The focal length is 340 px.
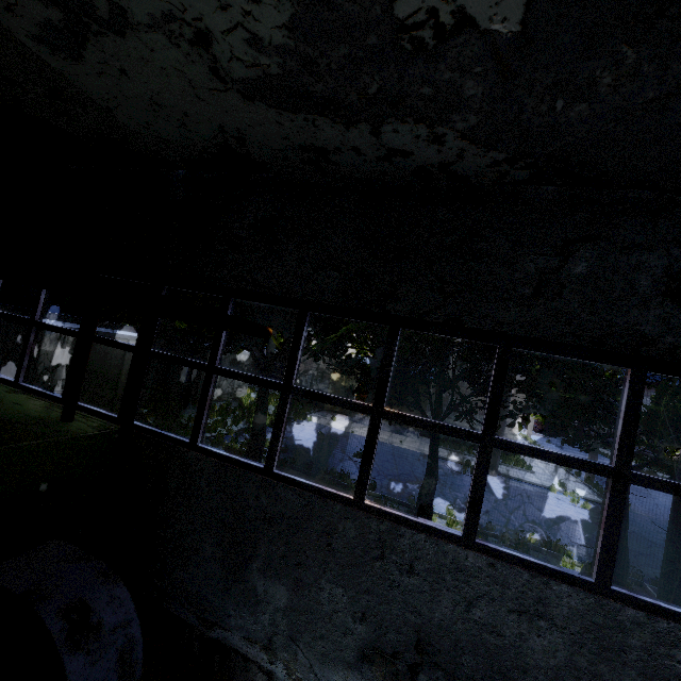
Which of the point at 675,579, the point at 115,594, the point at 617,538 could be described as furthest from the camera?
the point at 675,579

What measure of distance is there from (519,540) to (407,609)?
858 cm

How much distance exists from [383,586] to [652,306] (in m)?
4.33

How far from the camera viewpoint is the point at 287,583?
439 cm

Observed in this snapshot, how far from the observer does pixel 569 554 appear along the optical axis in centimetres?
1030

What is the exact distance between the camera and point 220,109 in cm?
389

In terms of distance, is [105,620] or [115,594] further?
[115,594]

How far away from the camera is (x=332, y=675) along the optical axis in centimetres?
411

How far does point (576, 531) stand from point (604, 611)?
475 inches

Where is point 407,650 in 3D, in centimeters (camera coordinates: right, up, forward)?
(76, -356, 390)

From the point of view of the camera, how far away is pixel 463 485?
1547 centimetres

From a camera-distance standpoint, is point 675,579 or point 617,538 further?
point 675,579

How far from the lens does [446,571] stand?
388cm

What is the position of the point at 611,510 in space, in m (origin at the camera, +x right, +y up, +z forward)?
(2.81, -1.76, 3.53)

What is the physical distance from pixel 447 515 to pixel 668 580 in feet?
23.5

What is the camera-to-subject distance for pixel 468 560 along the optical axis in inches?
151

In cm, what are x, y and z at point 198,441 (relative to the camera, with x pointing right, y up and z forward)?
(-211, -150, 507)

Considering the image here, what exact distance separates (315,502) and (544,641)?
2.79m

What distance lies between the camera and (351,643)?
409 cm

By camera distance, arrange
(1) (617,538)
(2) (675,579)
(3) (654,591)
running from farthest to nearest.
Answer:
(3) (654,591)
(2) (675,579)
(1) (617,538)

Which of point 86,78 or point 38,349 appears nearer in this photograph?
point 86,78

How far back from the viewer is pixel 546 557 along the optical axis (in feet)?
33.3

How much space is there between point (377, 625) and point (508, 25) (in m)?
5.83
